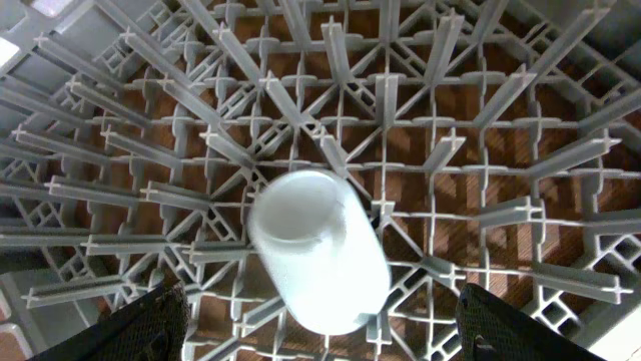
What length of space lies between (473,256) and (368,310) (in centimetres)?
10.3

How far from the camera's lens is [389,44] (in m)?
0.280

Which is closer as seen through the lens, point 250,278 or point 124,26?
point 250,278

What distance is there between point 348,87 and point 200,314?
23.5cm

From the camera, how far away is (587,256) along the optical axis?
0.238 metres

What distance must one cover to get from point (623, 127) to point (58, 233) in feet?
1.533

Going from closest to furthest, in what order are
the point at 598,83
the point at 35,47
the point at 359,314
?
the point at 359,314
the point at 598,83
the point at 35,47

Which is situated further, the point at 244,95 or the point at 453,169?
the point at 244,95

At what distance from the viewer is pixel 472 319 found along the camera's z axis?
8.5 cm

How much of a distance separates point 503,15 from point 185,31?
288 millimetres

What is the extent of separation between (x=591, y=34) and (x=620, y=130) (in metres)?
0.075

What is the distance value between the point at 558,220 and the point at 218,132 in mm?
268

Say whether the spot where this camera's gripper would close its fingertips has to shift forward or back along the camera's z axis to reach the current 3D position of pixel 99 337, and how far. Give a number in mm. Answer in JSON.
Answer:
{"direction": "back", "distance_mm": 33}

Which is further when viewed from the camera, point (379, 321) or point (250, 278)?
point (250, 278)

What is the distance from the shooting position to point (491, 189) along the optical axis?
0.836 feet

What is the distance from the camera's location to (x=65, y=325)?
271 mm

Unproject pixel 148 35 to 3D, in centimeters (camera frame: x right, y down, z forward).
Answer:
(-16.4, -13.9, 31.2)

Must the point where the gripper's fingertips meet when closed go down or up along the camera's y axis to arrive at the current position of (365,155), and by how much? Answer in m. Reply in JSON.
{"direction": "up", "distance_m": 0.055}

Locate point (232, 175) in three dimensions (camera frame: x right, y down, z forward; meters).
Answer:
(-0.074, -0.003, 0.284)

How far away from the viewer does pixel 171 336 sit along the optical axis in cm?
8.7

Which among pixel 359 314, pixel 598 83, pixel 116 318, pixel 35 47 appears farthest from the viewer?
pixel 35 47

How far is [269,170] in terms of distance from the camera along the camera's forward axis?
283mm

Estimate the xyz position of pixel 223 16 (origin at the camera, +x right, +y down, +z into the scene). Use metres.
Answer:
(-0.090, -0.156, 0.311)

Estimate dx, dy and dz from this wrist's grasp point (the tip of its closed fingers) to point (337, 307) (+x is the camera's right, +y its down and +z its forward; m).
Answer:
(0.012, 0.041, 0.099)

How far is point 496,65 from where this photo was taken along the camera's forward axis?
268 millimetres

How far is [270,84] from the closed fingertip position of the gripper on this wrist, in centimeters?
15.9

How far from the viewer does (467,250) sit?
254 millimetres
